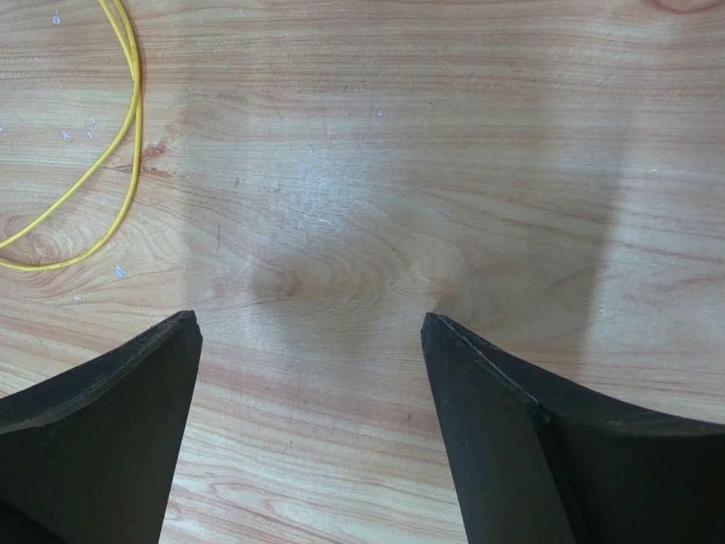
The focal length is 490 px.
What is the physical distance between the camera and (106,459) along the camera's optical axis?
0.08 meters

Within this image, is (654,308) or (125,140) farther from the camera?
(125,140)

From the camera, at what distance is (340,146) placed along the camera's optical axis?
0.489 ft

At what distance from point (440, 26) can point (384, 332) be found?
0.300ft

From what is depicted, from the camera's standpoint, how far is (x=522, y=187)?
0.14m

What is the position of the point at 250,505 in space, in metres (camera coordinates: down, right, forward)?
(0.093, -0.045, 0.190)

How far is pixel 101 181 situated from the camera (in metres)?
0.17

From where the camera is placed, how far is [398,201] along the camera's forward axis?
14.8 centimetres

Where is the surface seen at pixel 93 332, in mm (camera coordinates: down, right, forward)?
(25, -111, 191)

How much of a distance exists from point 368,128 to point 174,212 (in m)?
0.08

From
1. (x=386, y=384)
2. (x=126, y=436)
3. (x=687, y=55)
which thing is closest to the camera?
(x=126, y=436)

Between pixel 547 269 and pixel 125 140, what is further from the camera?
pixel 125 140

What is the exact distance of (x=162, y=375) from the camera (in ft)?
0.36

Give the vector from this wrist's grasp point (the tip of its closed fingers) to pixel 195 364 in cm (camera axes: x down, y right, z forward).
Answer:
(1.1, -3.5, -0.7)

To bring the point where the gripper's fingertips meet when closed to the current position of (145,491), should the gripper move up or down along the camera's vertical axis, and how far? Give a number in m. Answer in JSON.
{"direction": "down", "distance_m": 0.030}

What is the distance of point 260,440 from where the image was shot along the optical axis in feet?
0.59

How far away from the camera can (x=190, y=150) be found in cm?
16.2

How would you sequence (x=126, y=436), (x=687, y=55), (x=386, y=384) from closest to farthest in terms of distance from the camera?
(x=126, y=436) < (x=687, y=55) < (x=386, y=384)

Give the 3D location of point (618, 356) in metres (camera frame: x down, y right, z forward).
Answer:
(0.024, 0.072, 0.143)

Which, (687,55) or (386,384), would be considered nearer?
(687,55)

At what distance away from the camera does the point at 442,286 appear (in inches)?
5.95

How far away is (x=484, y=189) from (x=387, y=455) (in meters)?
0.09

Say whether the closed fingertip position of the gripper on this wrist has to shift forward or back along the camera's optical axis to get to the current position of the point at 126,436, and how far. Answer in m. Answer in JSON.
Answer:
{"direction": "back", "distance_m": 0.058}

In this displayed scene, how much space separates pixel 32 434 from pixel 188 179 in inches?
4.66

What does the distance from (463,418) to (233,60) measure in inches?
4.94

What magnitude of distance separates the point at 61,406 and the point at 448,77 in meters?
0.12

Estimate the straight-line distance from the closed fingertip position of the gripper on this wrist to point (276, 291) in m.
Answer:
0.03
